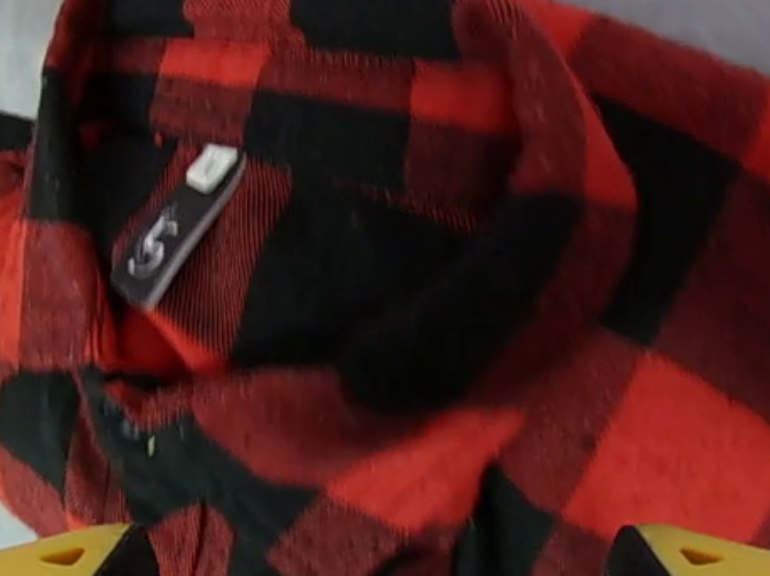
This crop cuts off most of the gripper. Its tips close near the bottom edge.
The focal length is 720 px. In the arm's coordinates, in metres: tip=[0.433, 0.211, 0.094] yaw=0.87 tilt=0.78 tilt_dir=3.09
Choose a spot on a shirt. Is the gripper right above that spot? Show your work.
Shirt: pixel (426, 271)
Going straight down, the gripper lands at: (524, 480)
Error right in the picture: about -0.007 m
Error up in the picture: about 0.042 m
Picture right, in the arm's axes = (cos(yaw), sin(yaw)) = (cos(0.87), sin(0.87)) = (0.645, 0.764)
Picture up, in the arm's axes = (-sin(yaw), cos(yaw)) = (-0.764, 0.645)
Move = error right * picture right + error up * picture up = -0.007 * (0.645, 0.764) + 0.042 * (-0.764, 0.645) = (-0.037, 0.022) m
Target = tip + move = (0.433, 0.211) + (-0.037, 0.022) = (0.396, 0.233) m
Length of the move = sqrt((-0.037)^2 + 0.022^2) = 0.043 m
Lined up (within 0.02 m)? 0.043 >= 0.02, so no
